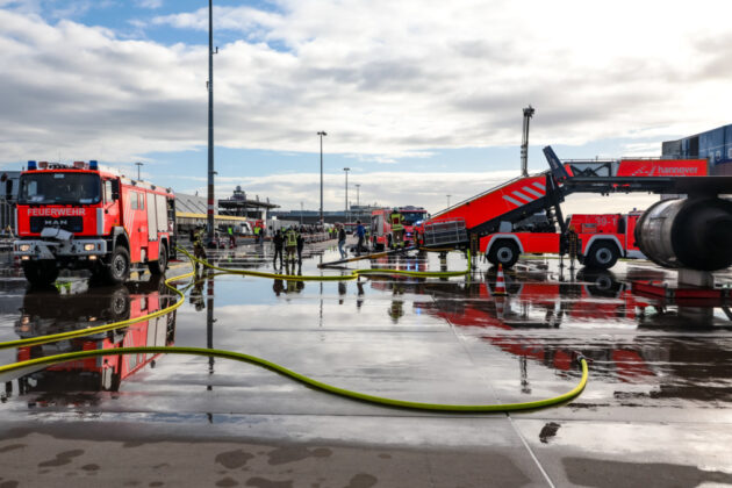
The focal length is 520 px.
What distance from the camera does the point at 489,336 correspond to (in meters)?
8.17

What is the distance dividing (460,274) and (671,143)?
73.8m

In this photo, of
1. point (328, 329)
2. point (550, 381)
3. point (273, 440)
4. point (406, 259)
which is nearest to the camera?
point (273, 440)

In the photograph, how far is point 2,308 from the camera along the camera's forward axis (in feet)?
35.0

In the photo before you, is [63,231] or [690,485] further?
[63,231]

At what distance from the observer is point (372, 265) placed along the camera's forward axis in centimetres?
2186

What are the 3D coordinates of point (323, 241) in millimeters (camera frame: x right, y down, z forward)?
(-4519, -310, 55750)

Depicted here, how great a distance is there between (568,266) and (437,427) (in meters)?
18.5

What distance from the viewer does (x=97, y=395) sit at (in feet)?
17.5

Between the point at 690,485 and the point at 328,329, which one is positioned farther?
the point at 328,329

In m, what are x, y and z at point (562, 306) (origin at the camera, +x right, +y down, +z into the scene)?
(4.20, 1.33, 11.16)

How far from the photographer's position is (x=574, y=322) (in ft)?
30.8

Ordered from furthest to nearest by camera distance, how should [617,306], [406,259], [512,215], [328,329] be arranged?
[406,259]
[512,215]
[617,306]
[328,329]

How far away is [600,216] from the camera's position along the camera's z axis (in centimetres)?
1992

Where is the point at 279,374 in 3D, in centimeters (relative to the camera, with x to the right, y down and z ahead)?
(-101, 152, 608)

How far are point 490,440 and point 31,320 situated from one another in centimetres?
867

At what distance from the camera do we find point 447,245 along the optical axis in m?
20.8

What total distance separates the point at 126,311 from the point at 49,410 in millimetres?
5605

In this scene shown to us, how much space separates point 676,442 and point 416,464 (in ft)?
7.26

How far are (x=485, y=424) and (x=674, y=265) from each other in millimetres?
10039

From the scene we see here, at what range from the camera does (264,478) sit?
3.68 m

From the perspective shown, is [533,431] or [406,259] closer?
[533,431]

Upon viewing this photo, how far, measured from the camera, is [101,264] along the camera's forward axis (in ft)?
44.2
